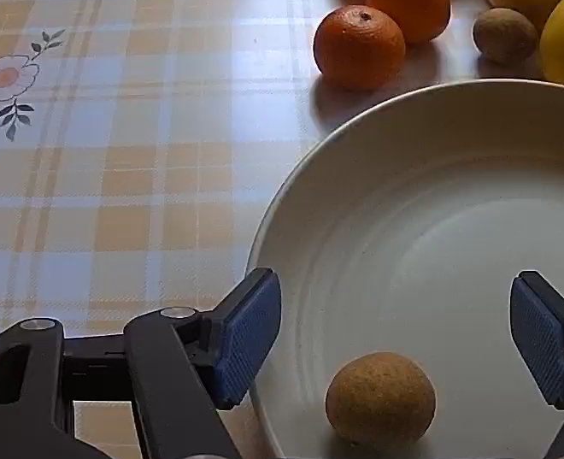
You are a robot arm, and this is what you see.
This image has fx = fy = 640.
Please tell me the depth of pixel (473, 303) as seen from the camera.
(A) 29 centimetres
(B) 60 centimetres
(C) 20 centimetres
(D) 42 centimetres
(C)

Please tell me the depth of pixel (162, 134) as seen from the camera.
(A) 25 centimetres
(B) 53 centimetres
(A)

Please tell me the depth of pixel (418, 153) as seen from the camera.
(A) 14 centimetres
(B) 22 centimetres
(B)

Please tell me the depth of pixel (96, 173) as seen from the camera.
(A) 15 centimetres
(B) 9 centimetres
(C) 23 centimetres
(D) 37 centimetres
(C)

